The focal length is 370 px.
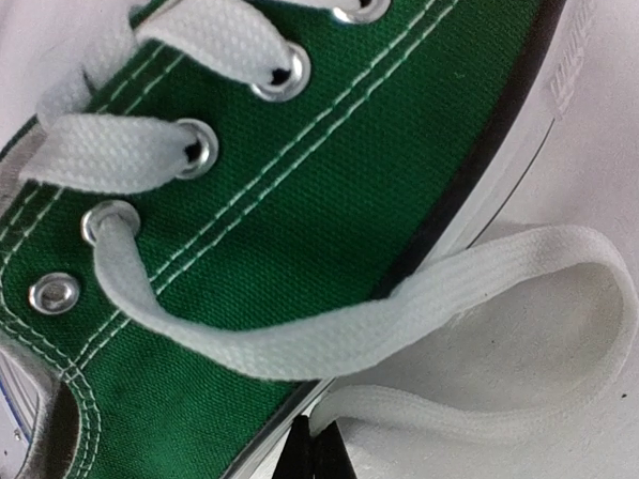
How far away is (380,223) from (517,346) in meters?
0.05

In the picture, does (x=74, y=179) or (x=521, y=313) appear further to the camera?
(x=521, y=313)

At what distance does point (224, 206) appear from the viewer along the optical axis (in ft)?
0.18

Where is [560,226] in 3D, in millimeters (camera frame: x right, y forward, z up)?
(52, 68, 3)

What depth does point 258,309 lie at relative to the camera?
0.204ft

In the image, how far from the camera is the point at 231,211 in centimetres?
5.6

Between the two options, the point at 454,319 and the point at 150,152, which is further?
the point at 454,319

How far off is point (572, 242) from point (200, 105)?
76 millimetres

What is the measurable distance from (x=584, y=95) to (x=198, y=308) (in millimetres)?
91

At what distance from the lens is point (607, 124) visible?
0.06m

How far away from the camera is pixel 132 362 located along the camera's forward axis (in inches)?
2.46

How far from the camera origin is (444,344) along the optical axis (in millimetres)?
82

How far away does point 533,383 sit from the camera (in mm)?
73

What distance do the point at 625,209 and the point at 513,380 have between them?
4.7cm

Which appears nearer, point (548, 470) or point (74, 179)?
point (74, 179)

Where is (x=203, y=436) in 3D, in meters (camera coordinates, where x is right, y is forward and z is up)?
(-0.026, 0.074, -0.045)

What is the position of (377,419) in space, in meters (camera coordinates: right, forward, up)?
(0.015, 0.088, -0.047)

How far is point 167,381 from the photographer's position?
0.216ft

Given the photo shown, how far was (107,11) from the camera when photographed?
5.29 inches

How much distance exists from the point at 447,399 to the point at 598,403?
39 mm

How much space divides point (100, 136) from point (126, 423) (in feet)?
0.21
